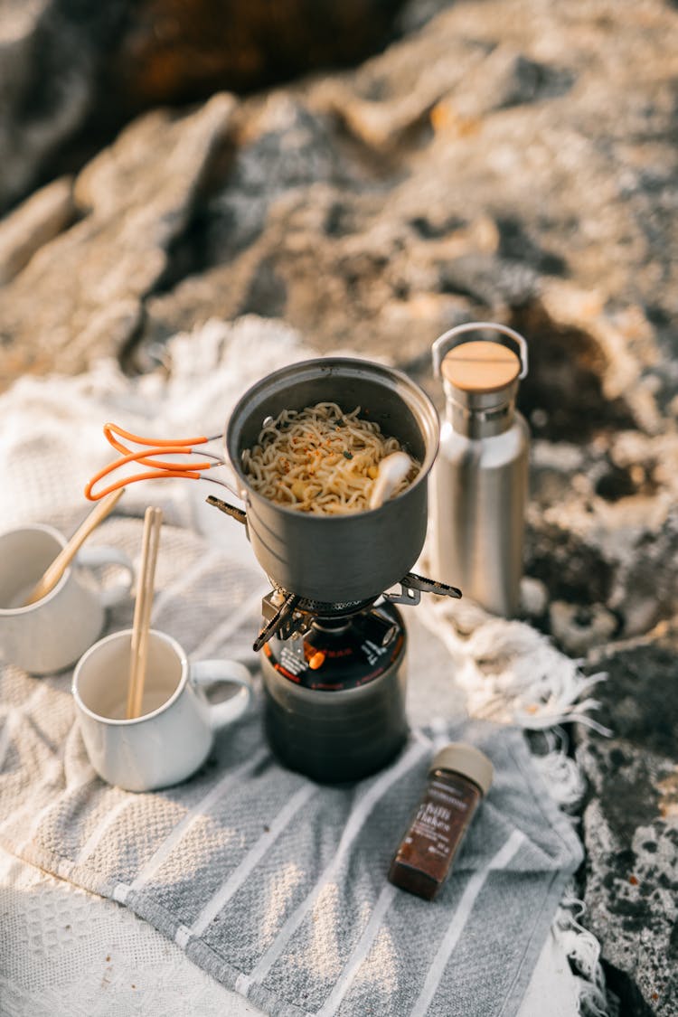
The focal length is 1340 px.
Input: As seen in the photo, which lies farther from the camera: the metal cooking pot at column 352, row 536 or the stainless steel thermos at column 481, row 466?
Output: The stainless steel thermos sits farther back.
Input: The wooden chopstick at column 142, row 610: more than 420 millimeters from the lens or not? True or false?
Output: True
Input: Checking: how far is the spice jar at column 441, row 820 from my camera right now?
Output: 902 millimeters, roughly.
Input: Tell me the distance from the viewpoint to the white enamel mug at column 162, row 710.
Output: Depth: 880 millimeters.
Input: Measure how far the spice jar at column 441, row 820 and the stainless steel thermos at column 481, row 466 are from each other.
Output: ~257 millimeters
